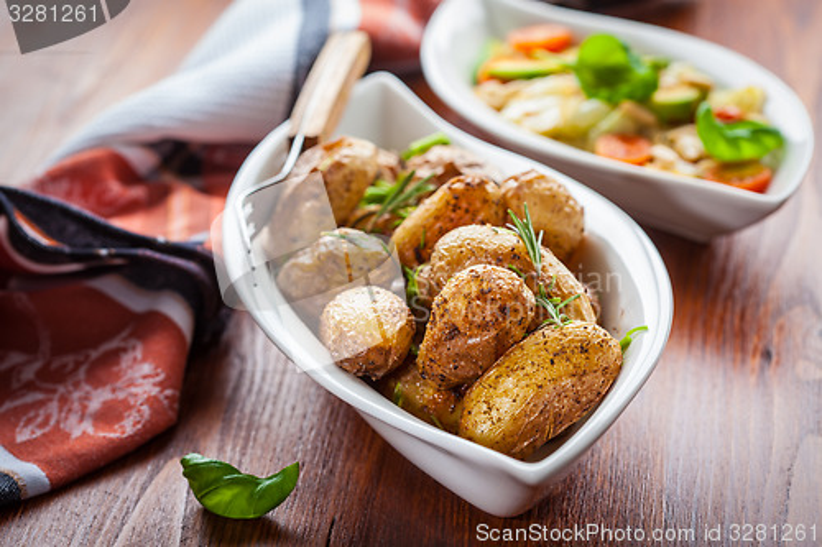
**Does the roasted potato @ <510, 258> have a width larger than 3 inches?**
Nope

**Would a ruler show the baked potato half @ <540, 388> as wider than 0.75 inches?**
Yep

